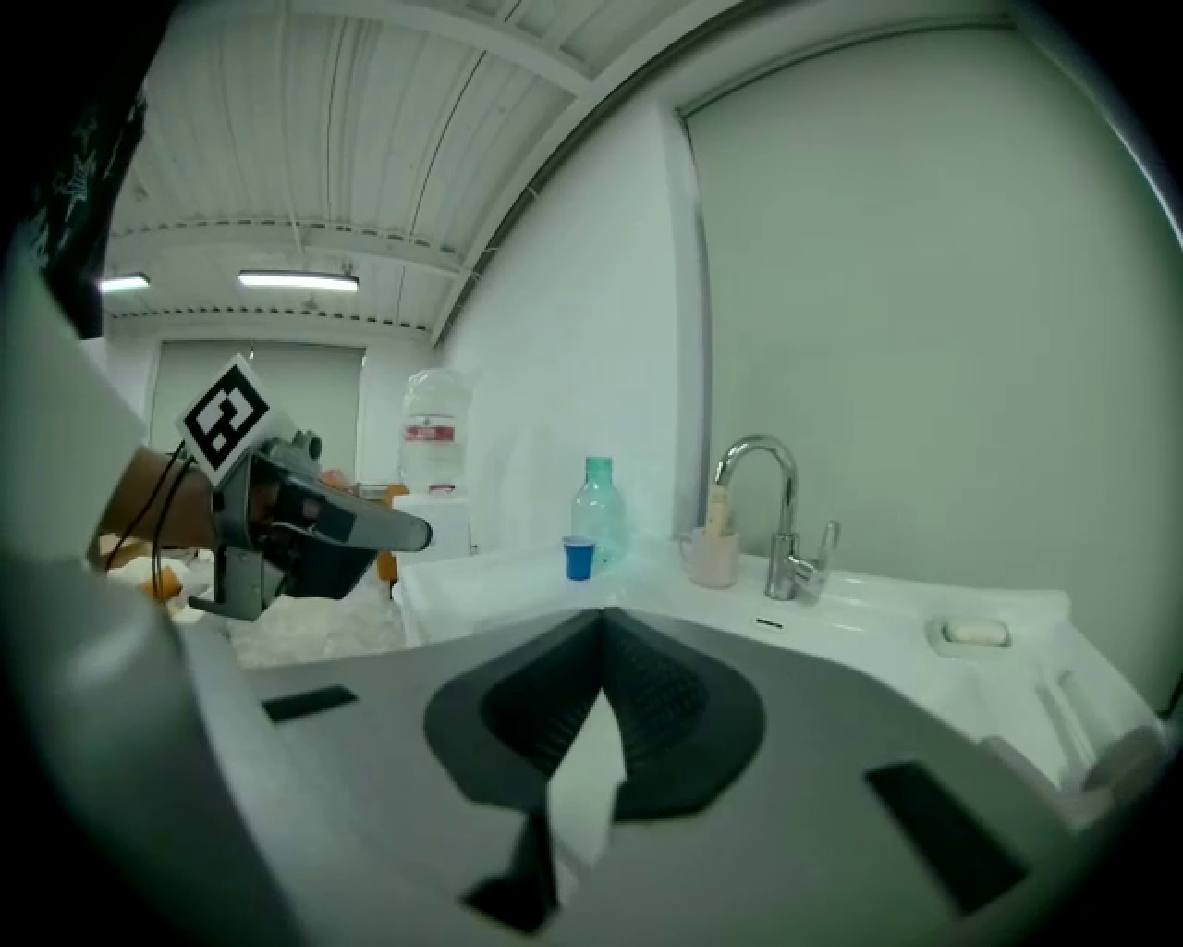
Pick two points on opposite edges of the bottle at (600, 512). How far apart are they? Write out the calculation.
Actual size ≈ 12.4 cm
Edge pixels: (572, 512), (625, 512)
Size in pixels = 625 - 572 = 53 px
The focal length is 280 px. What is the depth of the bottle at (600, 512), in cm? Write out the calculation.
Distance = focal length * actual size / size in pixels = 280 * 12.4 / 53 = 65.5 cm
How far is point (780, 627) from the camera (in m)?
0.332
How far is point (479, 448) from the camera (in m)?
1.800
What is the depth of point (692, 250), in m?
0.661
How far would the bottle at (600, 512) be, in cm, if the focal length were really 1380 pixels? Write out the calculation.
Distance = focal length * actual size / size in pixels = 1380 * 12.4 / 53 = 322.9 cm
